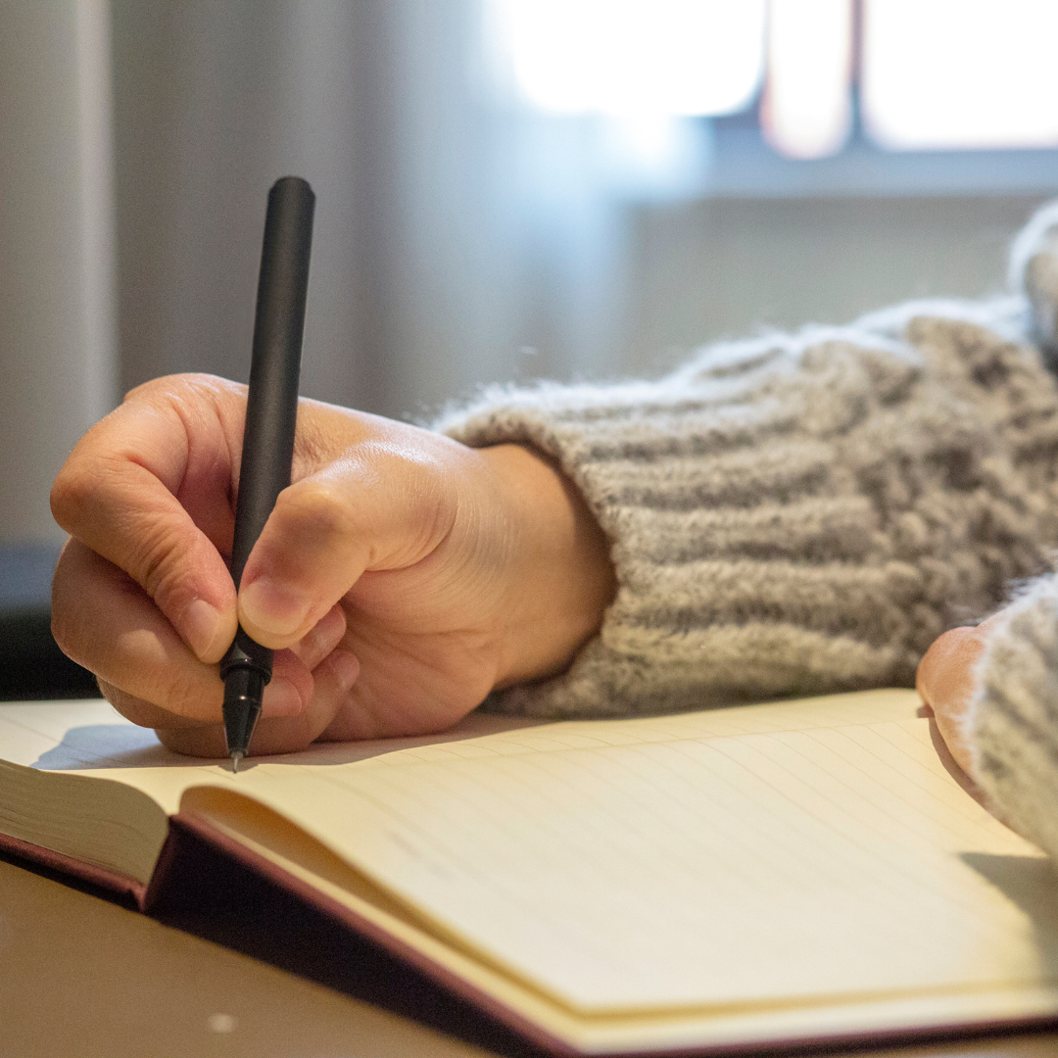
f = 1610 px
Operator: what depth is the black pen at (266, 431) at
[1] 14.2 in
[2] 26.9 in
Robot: 1
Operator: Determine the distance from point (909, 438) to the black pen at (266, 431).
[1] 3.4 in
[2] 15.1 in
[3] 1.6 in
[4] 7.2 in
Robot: 4
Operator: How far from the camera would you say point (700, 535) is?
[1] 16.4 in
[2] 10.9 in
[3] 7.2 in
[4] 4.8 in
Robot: 1
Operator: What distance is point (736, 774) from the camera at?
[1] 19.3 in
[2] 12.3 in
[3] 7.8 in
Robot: 2
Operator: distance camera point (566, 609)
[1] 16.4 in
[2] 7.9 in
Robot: 1
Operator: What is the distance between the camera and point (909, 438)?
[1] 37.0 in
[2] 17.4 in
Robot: 2
